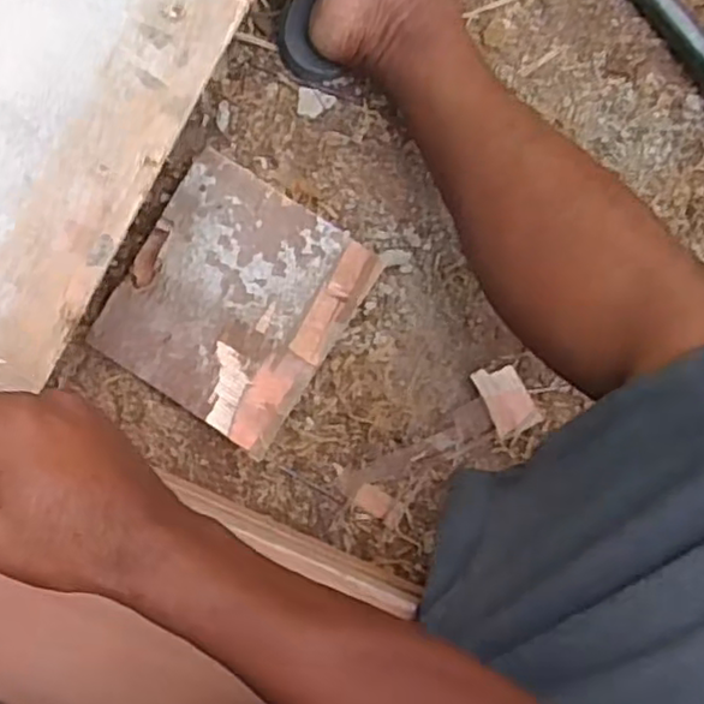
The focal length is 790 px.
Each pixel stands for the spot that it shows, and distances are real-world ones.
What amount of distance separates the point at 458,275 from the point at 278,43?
257mm

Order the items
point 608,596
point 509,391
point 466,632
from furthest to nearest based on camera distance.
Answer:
point 509,391 → point 466,632 → point 608,596

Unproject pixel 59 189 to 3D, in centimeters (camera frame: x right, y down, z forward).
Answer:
(-18.5, -10.3, 48.1)

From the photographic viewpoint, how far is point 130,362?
2.121 feet

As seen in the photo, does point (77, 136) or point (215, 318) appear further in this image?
point (215, 318)

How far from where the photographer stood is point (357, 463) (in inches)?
27.45

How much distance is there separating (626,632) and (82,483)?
29.6cm

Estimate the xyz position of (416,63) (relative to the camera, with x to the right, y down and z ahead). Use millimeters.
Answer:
(48, -225, 625)

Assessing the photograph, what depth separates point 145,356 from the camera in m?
0.647

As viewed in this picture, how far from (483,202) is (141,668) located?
401 millimetres

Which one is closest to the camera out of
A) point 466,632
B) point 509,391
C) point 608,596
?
point 608,596

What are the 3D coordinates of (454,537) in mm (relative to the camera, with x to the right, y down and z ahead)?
(70, 129, 560)

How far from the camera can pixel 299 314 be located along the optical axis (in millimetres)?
663

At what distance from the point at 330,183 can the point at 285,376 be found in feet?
0.582

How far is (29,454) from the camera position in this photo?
0.311m

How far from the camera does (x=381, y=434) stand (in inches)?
27.59

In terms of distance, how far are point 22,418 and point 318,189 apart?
1.414 feet

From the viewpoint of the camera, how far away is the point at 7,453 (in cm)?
31.0

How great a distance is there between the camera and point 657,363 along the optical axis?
0.487 metres

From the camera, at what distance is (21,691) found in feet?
1.619

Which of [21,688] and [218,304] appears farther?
[218,304]

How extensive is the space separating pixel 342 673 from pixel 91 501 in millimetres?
121

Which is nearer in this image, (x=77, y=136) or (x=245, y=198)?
(x=77, y=136)
